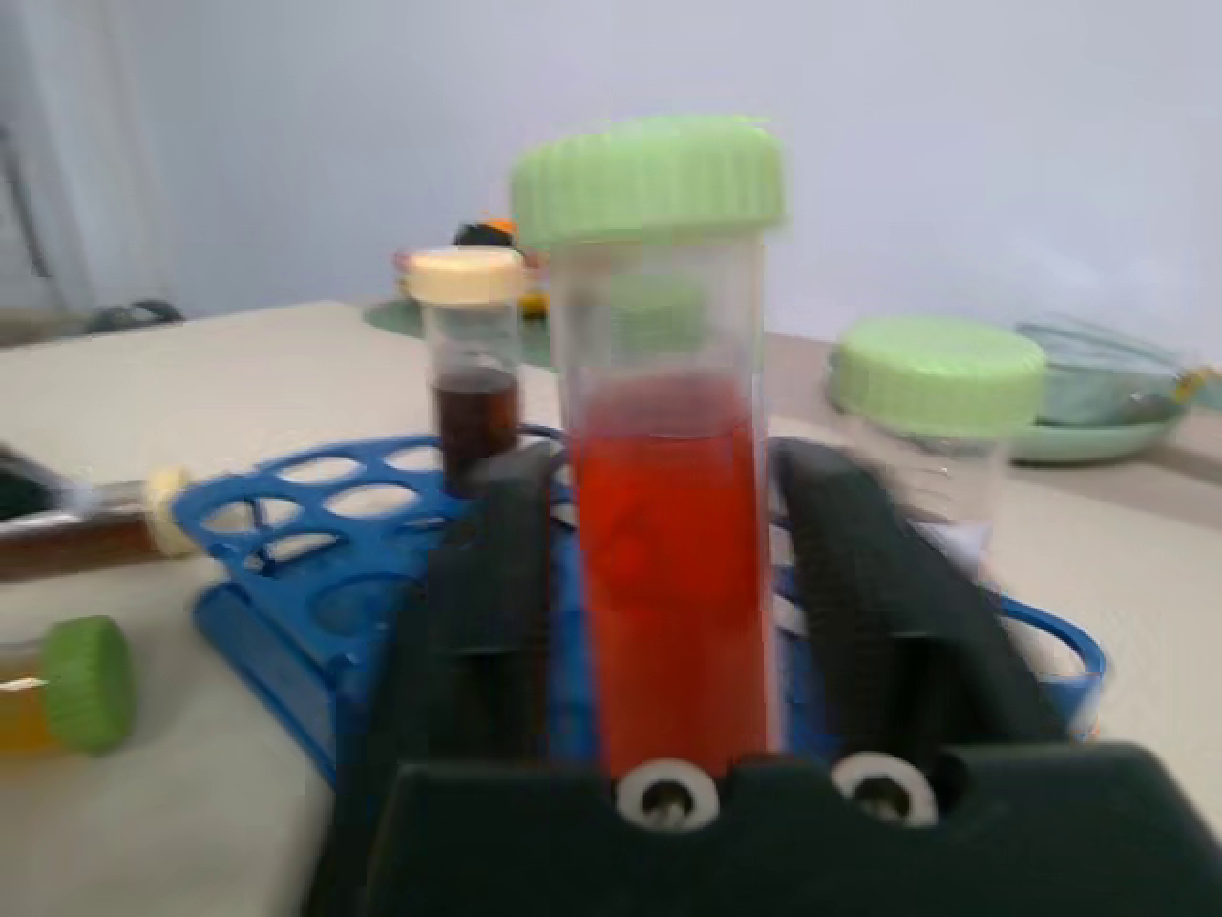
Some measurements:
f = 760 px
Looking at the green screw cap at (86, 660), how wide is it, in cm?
My estimate is 2.3cm.

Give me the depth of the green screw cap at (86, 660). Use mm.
190mm, roughly.

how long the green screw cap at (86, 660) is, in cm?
close to 3.5cm

